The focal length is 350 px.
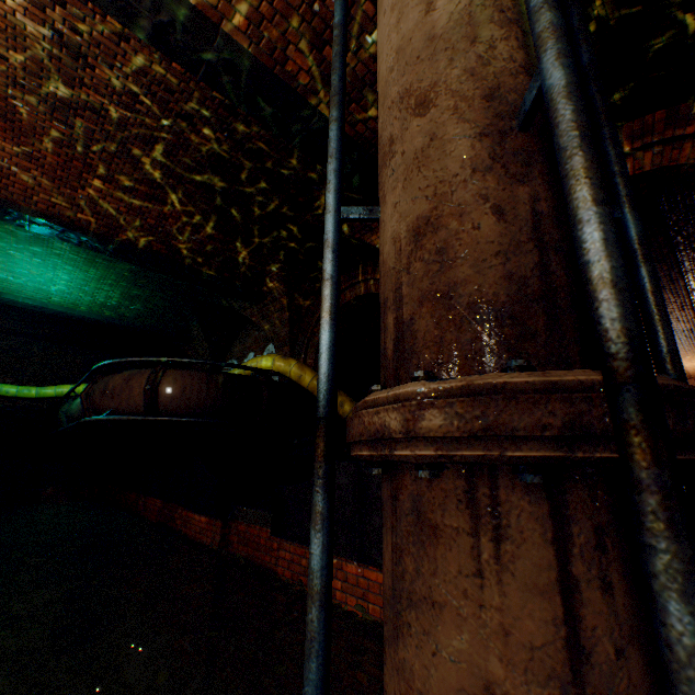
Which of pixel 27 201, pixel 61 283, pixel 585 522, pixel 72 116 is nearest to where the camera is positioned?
pixel 585 522

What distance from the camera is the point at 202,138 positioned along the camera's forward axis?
507 centimetres

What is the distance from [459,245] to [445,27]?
1.16 metres

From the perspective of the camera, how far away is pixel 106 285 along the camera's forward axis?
9.70 meters

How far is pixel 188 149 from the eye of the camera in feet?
17.5

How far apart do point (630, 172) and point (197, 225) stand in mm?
7177

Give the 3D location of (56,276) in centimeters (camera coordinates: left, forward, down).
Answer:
(766, 921, -186)

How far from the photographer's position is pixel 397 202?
63.0 inches

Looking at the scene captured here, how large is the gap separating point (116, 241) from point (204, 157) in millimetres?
3030

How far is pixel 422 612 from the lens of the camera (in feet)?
3.53

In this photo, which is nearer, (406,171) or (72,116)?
(406,171)

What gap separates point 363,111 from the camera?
14.6 ft

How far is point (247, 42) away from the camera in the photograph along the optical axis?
3.67 metres

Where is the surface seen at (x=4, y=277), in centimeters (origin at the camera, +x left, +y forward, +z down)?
(885, 904, -180)

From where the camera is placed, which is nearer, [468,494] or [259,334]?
[468,494]

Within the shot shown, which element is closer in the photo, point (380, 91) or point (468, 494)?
point (468, 494)

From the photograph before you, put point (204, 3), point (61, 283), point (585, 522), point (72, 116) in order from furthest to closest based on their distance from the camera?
point (61, 283) > point (72, 116) > point (204, 3) > point (585, 522)

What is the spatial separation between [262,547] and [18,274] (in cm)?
943

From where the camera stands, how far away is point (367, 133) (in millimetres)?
4706

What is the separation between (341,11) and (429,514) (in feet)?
9.86

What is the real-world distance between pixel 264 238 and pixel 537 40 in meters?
6.91

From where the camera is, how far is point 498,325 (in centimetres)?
115

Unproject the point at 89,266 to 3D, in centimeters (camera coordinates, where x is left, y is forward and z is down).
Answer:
(647, 877, -202)
